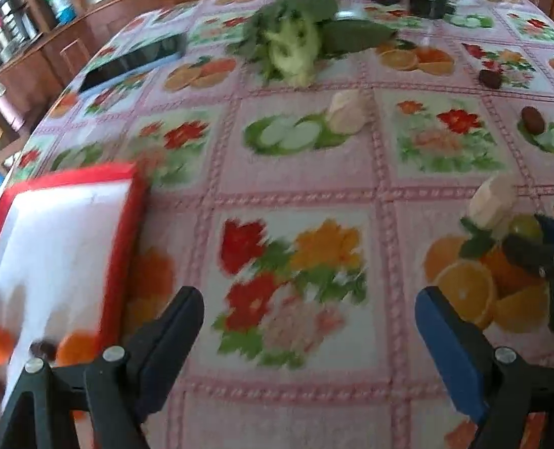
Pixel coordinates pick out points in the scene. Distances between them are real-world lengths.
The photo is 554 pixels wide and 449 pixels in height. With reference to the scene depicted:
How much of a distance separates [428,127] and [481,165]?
5.4 cm

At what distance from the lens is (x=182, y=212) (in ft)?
0.723

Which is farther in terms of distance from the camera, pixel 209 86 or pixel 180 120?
pixel 209 86

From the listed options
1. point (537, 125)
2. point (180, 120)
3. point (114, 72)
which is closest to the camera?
point (537, 125)

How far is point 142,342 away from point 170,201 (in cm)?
16.0

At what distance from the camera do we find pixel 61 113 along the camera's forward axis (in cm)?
34.5

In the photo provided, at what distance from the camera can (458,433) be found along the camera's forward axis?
0.380 feet

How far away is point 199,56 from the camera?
0.345 meters

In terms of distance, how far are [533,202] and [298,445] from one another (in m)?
0.224

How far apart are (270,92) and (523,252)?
24.7 cm

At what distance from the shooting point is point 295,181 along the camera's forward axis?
0.707 feet

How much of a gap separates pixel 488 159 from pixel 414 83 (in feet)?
0.355

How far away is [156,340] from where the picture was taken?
0.084 m

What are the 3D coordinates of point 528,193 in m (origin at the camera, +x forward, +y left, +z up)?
(0.175, -0.186, 0.021)

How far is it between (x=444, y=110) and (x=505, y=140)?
0.201 ft

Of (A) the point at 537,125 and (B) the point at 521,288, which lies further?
(A) the point at 537,125

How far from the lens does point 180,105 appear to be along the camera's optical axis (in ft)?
0.957

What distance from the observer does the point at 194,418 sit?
147mm

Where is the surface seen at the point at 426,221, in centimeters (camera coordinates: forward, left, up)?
(18.2, -9.5, 0.1)

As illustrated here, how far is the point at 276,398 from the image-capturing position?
0.147m

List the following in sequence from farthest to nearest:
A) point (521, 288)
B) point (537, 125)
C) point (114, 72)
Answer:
point (114, 72) > point (537, 125) > point (521, 288)

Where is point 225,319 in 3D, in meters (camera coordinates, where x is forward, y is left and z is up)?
(0.174, 0.031, -0.056)

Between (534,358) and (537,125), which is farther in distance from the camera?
(537,125)
